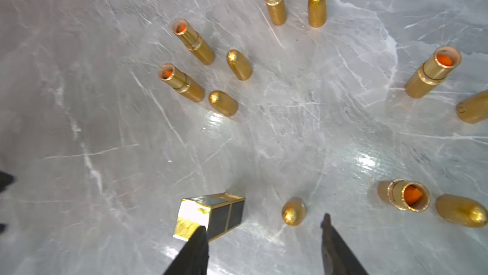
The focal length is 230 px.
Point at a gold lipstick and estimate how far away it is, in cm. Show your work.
Position in the image: (187, 35)
Edge pixels: (175, 22), (213, 61)
Size in the image = √((213 - 175)² + (61 - 22)²) = 54 px
Real size ≈ 5.6 cm
Distance = focal length · real size / size in the image = 230 · 5.6 / 54 = 23.9 cm
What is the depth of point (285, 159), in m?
0.224
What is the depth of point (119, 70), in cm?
30.1
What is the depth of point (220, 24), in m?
0.285
